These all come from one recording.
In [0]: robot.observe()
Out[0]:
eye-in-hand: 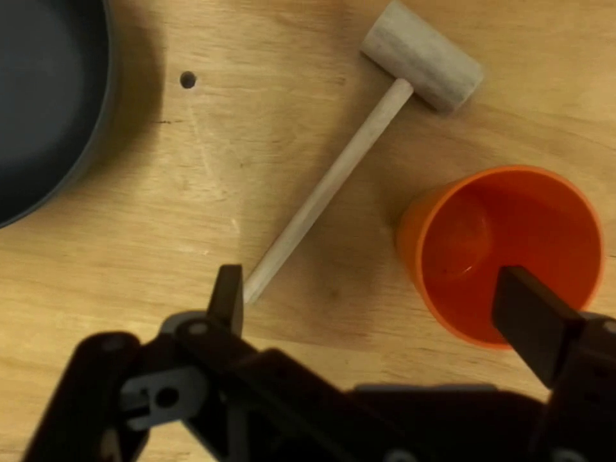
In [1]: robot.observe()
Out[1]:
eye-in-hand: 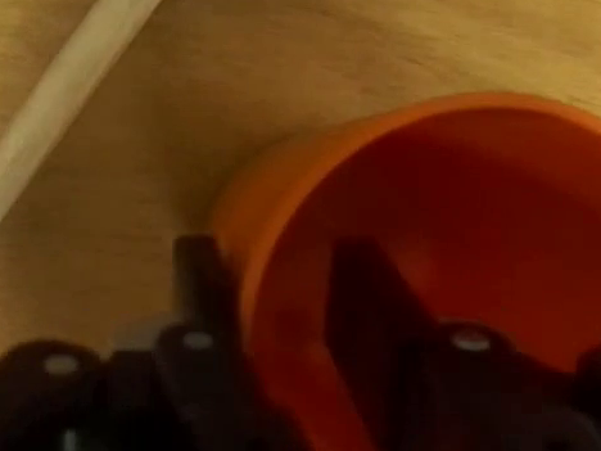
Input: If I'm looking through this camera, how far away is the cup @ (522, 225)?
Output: ~209 mm.
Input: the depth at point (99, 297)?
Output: ~230 mm.
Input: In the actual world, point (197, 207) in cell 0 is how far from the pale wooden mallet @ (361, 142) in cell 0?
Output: ~106 mm.
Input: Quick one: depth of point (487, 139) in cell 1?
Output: ~194 mm.
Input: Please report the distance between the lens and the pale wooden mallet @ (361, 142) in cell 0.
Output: ~269 mm.
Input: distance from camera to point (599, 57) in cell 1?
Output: ~257 mm.
